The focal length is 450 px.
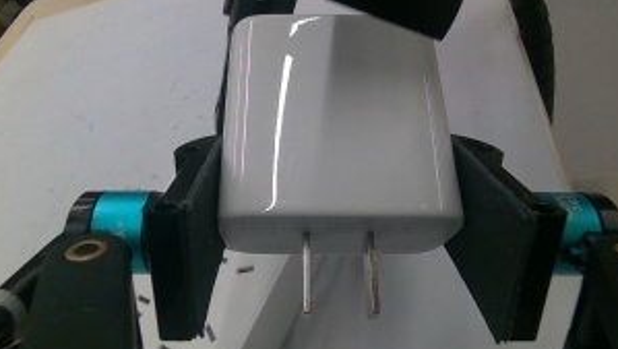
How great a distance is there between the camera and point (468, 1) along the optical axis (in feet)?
0.974

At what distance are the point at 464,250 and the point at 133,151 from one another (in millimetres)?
268

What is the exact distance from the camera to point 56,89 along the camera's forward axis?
400 millimetres

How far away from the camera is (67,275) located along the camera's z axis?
6.1cm

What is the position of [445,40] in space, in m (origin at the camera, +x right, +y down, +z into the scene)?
(0.085, -0.084, 0.280)

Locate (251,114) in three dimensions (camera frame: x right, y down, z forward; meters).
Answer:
(-0.012, -0.012, 0.092)

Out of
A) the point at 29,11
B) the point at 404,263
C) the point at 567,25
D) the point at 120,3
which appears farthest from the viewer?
the point at 567,25

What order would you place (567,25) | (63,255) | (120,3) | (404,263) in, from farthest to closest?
(567,25) → (120,3) → (404,263) → (63,255)

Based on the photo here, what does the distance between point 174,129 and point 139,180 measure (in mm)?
45

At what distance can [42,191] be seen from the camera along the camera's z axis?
315 millimetres

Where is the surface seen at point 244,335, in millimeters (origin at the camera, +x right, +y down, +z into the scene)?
(-25, 62, 172)

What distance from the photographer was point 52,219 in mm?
294

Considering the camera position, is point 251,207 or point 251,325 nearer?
point 251,207

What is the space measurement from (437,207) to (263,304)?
10.9cm

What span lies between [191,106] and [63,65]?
0.649 ft

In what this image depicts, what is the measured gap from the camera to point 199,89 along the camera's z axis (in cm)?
33.0

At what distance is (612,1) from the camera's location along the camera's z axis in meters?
1.134

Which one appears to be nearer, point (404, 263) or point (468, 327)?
point (468, 327)

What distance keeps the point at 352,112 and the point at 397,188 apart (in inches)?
0.73

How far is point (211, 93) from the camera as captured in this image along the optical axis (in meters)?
0.321

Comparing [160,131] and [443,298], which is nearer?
[443,298]

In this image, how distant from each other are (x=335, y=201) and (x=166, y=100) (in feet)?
0.920

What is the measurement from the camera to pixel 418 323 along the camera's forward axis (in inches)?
7.27
